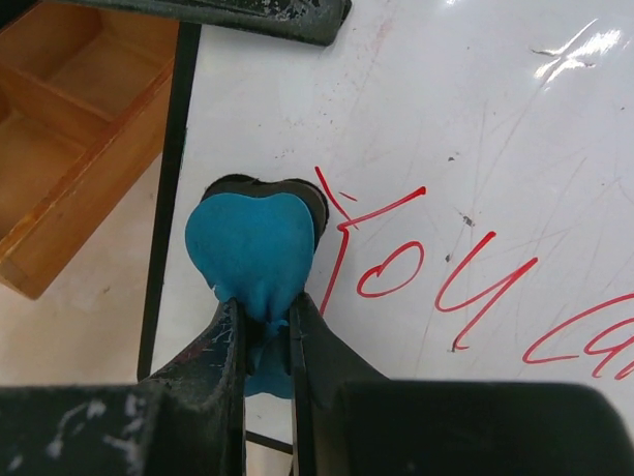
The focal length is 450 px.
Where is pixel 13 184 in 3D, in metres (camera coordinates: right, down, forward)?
(-0.166, -0.029, 0.234)

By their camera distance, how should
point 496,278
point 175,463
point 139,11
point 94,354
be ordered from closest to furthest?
point 175,463 → point 139,11 → point 496,278 → point 94,354

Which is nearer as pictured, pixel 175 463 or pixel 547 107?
pixel 175 463

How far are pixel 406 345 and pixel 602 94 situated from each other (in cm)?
9.5

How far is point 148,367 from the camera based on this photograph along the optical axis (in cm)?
18.0

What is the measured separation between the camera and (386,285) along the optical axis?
0.494 feet

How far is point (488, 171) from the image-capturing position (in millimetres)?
130

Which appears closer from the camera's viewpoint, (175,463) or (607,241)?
(175,463)

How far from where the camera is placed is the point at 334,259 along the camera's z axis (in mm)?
147

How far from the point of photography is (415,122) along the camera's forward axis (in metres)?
0.12

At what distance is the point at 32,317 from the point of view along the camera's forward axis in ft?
0.70

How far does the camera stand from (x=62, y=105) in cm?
22.2

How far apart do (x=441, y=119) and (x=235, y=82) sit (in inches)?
2.25

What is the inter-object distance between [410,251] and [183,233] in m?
0.07

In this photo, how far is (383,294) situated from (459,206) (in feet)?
0.13

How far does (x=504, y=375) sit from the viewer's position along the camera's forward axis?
0.16 m

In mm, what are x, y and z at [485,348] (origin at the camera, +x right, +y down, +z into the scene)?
(57, 38, 156)

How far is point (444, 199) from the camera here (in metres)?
0.14

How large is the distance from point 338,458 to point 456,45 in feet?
0.36

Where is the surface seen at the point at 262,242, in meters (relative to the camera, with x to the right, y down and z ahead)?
(-0.014, 0.001, 0.114)

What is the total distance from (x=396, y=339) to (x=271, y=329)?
0.192 ft

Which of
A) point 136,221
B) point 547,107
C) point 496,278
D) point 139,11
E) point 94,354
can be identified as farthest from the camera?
point 136,221

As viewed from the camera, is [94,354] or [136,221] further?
[136,221]
